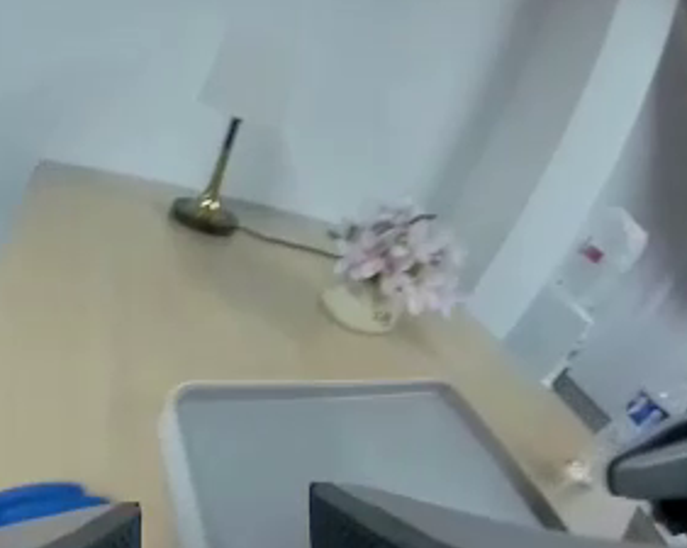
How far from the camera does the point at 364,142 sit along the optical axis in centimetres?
107.0

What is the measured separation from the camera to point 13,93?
20.13 inches

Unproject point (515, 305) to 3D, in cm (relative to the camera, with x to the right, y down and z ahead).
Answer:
(76.9, 12.8, 167.6)

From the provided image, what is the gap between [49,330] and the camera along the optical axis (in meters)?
0.257

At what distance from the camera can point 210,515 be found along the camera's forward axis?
191 mm

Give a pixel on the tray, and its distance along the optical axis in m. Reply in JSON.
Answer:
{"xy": [288, 451], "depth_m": 0.274}

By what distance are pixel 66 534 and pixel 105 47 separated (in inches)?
33.82

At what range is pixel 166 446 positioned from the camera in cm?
21.4

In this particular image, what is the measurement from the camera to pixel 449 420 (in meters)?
0.445

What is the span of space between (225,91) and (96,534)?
2.014 ft

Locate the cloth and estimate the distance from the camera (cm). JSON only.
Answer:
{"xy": [8, 507], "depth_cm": 9.3}

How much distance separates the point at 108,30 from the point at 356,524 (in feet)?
2.890

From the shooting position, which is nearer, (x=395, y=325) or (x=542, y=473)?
(x=542, y=473)

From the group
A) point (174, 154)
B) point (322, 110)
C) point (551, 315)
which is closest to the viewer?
point (174, 154)

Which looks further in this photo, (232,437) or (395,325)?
(395,325)

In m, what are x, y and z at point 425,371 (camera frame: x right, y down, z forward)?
(0.127, 0.145, 0.565)

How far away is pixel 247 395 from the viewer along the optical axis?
298 mm

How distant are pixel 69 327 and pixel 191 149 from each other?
641 mm

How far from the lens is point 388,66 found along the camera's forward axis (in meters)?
0.989
